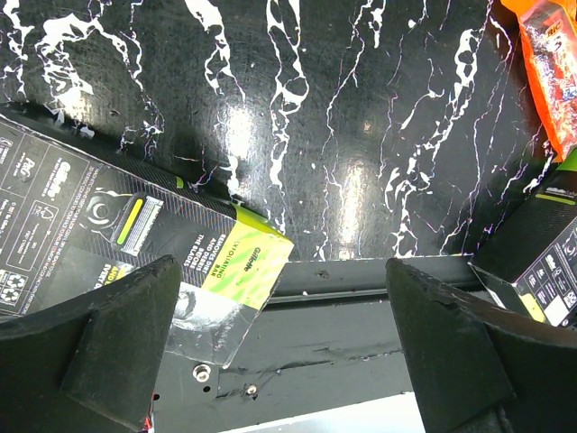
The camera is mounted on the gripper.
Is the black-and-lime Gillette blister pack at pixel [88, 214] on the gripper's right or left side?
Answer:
left
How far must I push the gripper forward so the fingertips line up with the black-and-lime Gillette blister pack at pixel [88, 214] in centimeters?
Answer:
3.8
